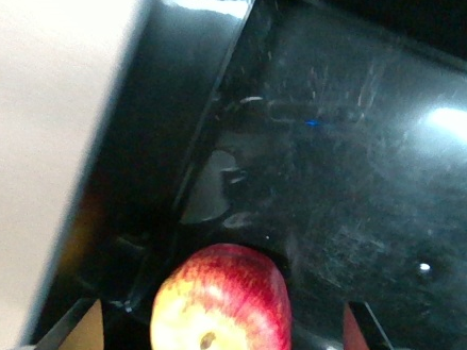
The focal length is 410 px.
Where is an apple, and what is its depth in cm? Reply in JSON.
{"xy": [220, 313], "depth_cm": 18.4}
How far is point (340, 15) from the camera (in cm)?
21.8
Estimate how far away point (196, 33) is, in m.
0.178
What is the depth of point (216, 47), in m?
0.209
